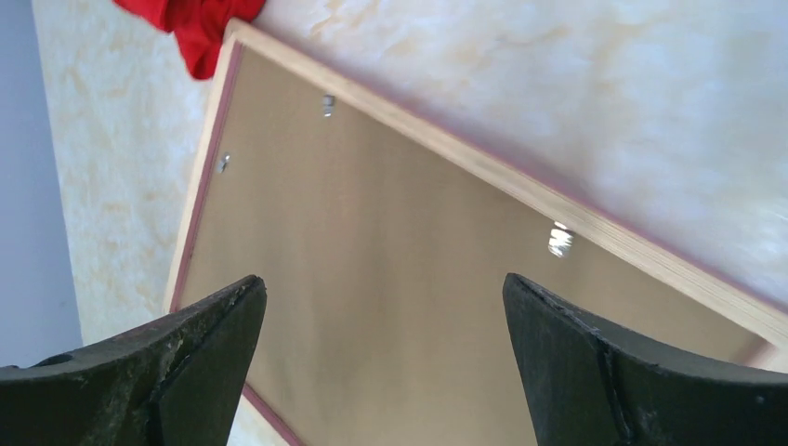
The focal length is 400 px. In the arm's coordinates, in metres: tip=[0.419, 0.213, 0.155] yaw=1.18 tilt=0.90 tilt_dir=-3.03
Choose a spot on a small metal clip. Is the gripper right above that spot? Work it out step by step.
Small metal clip: pixel (562, 236)
Going straight down, the gripper lands at: (495, 237)
Error right in the image ≈ 0.042 m
Error up in the image ≈ 0.003 m
Image right, in the arm's axes = (cos(yaw), sin(yaw)) = (cos(1.18), sin(1.18)) = (0.381, 0.925)
Image up, in the arm's axes = (-sin(yaw), cos(yaw)) = (-0.925, 0.381)
Move = error right · image right + error up · image up = 0.042 · (0.381, 0.925) + 0.003 · (-0.925, 0.381) = (0.013, 0.040) m
Goal = tip + move = (0.419, 0.213) + (0.013, 0.040) = (0.432, 0.253) m
Length of the move = √(0.013² + 0.040²) = 0.042 m
Lined up (within 0.02 m)? 0.042 ≥ 0.02, so no
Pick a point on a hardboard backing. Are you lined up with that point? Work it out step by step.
Hardboard backing: pixel (381, 239)
Going straight down, the gripper lands at: (495, 237)
Error right in the image ≈ -0.089 m
Error up in the image ≈ -0.009 m
Image right, in the arm's axes = (cos(yaw), sin(yaw)) = (cos(1.18), sin(1.18)) = (0.381, 0.925)
Image up, in the arm's axes = (-sin(yaw), cos(yaw)) = (-0.925, 0.381)
Move = error right · image right + error up · image up = -0.089 · (0.381, 0.925) + (-0.009) · (-0.925, 0.381) = (-0.026, -0.086) m
Goal = tip + move = (0.419, 0.213) + (-0.026, -0.086) = (0.393, 0.127) m
Length of the move = √((-0.026)² + (-0.086)²) = 0.090 m
Lined up (within 0.02 m)? 0.090 ≥ 0.02, so no
